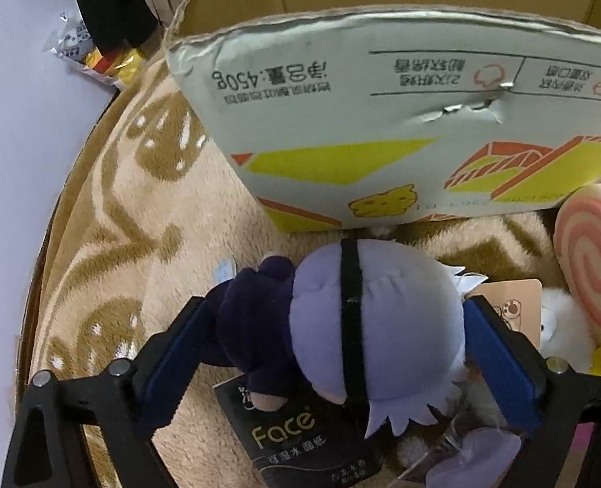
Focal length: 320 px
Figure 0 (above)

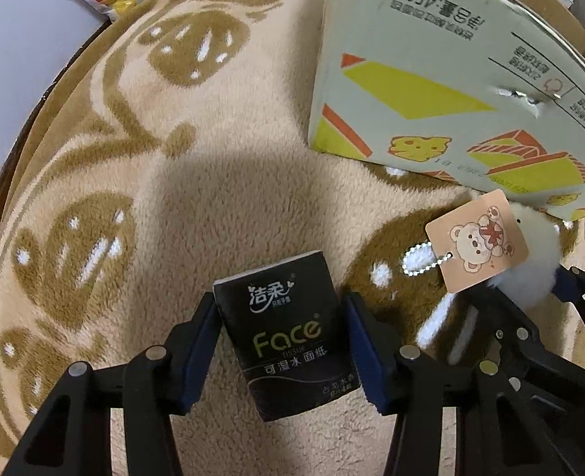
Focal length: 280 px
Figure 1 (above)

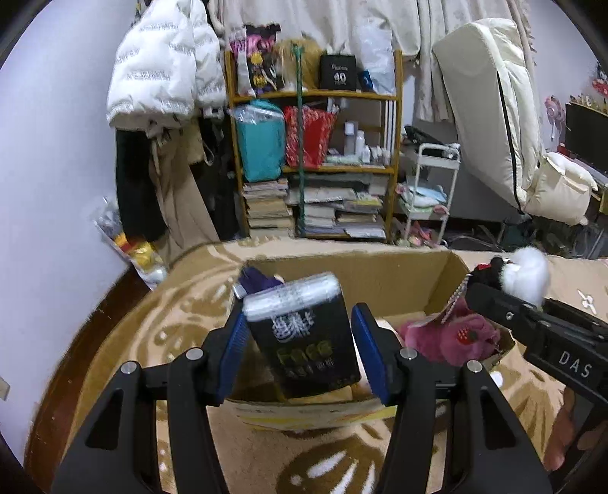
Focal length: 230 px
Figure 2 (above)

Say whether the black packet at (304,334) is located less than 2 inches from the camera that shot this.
no

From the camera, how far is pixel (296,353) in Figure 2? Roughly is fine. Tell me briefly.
Around 4 inches.

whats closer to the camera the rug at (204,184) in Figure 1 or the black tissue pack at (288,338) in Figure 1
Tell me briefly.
That would be the black tissue pack.

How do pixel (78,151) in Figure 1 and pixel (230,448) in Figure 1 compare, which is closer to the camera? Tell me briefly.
Pixel (230,448) in Figure 1, I think.

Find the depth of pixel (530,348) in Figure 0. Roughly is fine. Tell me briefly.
It's about 3 inches away.

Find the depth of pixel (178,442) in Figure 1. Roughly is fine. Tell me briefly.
Somewhere near 4 inches.

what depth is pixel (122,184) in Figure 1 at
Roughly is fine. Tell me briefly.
Pixel (122,184) in Figure 1 sits about 6 inches away.

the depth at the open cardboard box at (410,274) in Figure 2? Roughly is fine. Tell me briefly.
Somewhere near 10 inches.

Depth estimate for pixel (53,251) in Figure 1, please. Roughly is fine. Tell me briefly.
That's 5 inches.

